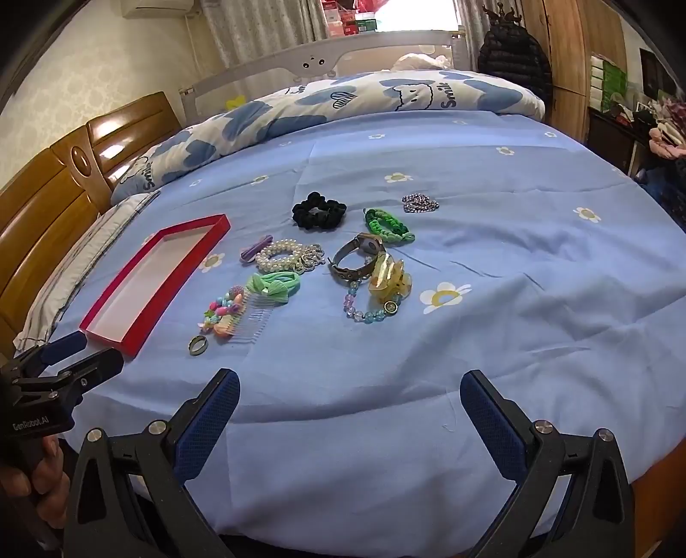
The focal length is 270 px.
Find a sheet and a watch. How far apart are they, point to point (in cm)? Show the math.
Sheet: at (546, 268), depth ~ 20.7 cm
Watch: at (368, 243), depth ~ 28.9 cm
Gap across the image ~ 17.7 cm
Depth gap = 28.9 - 20.7 = 8.2 cm
Distance = sqrt(gap across the image**2 + depth gap**2) = sqrt(17.7**2 + 8.2**2) = 19.5 cm
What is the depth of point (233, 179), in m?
0.618
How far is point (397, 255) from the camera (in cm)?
28.2
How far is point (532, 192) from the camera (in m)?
0.335
